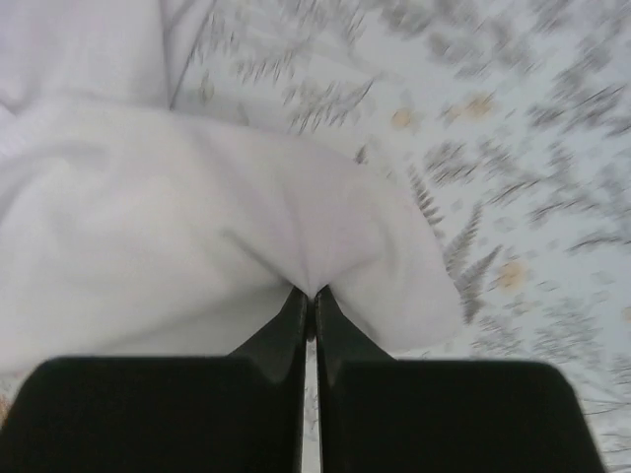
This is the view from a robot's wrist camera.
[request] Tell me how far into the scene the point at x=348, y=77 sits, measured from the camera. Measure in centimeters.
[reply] About 20.4 cm.
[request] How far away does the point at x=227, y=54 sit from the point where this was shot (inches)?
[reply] Approximately 8.0 in.
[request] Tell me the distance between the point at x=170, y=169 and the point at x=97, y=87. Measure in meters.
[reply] Estimated: 0.063 m.
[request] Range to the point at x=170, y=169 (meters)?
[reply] Around 0.179 m.
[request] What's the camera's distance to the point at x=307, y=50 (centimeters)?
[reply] Around 20.2 cm.
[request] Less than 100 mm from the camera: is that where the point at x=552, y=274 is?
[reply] No
